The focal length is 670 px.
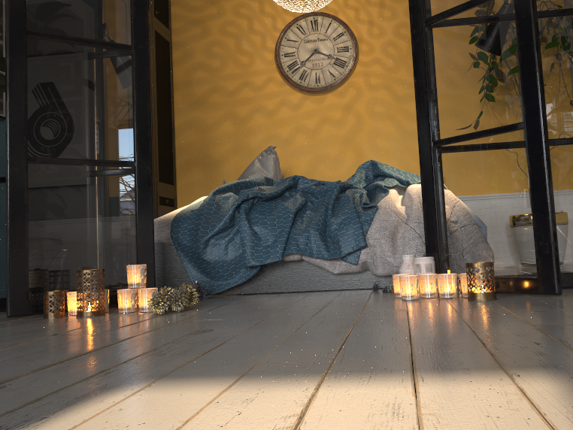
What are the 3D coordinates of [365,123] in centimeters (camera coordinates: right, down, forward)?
(68, -79, 567)

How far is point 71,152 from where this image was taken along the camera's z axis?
116 inches

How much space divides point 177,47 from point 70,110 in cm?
320

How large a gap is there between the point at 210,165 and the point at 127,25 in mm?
2778

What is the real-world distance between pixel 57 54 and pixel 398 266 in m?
1.86

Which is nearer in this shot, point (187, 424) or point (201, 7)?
point (187, 424)

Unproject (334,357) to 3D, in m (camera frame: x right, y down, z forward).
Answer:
(0.10, 0.30, 1.41)

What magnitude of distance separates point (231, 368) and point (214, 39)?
500 centimetres

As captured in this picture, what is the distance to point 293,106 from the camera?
5781 mm

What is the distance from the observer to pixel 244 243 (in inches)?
135

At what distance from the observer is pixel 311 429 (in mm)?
861

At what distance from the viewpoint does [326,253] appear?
132 inches

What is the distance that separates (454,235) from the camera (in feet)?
9.28

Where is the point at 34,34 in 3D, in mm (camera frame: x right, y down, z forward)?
(-1092, -781, 2885)

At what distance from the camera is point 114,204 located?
3.05m

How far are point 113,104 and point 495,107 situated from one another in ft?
5.58

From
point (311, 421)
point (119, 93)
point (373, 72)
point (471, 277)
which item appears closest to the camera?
point (311, 421)

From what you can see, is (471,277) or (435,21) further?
(435,21)

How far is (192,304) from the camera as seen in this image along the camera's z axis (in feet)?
9.21

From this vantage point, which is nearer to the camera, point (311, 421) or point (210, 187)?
point (311, 421)

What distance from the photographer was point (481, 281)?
2465 mm

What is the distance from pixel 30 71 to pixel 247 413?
236cm

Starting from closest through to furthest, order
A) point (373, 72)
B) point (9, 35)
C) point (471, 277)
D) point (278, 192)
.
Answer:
point (471, 277), point (9, 35), point (278, 192), point (373, 72)
